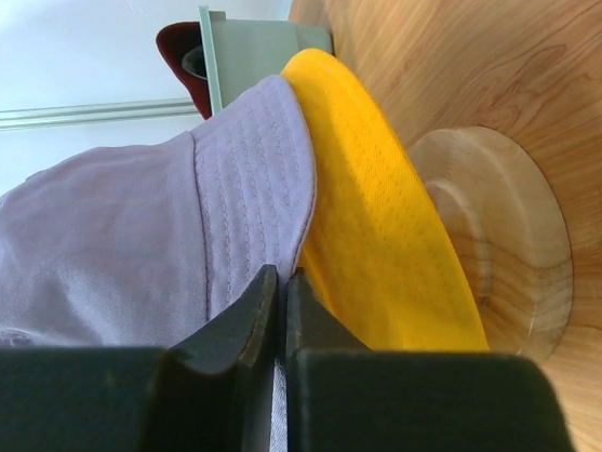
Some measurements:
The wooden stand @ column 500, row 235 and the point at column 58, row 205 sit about 0.206 m from each other.
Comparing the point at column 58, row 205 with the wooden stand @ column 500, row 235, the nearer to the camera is the point at column 58, row 205.
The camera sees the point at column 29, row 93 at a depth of 0.832 m.
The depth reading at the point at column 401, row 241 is 0.135 m.
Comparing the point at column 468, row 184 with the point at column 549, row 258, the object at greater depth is the point at column 468, row 184.
